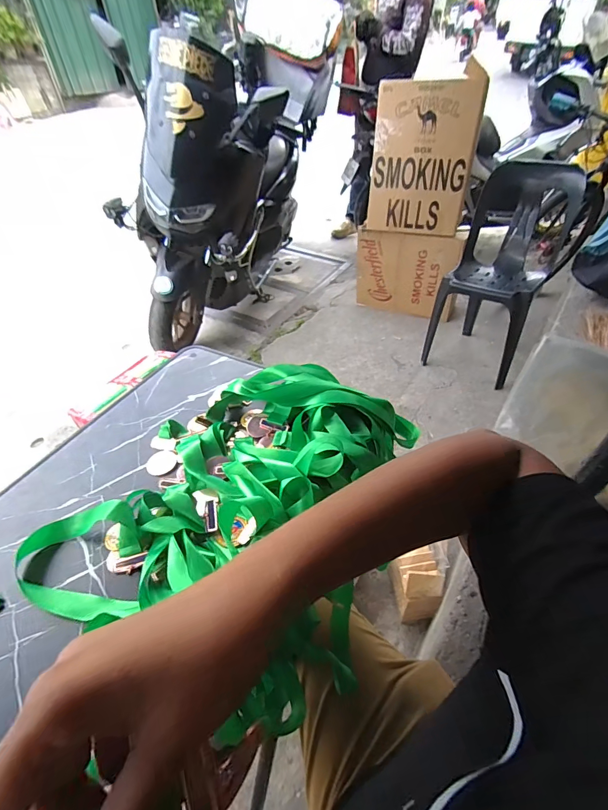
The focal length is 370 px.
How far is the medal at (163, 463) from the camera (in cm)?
50.4
